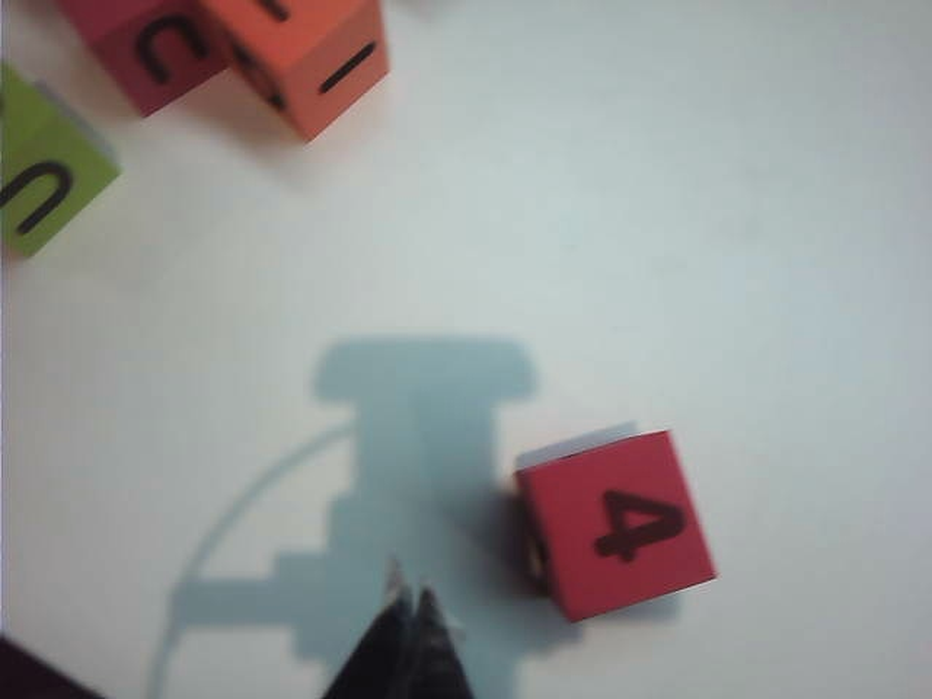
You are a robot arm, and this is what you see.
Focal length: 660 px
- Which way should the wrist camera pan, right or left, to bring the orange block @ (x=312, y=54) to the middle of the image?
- left
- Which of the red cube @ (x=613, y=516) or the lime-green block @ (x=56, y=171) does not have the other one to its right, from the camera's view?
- the red cube
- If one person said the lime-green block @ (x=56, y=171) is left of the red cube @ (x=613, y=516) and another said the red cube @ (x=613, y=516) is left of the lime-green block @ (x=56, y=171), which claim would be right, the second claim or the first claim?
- the first claim
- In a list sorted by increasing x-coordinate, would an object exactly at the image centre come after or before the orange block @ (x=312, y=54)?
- after
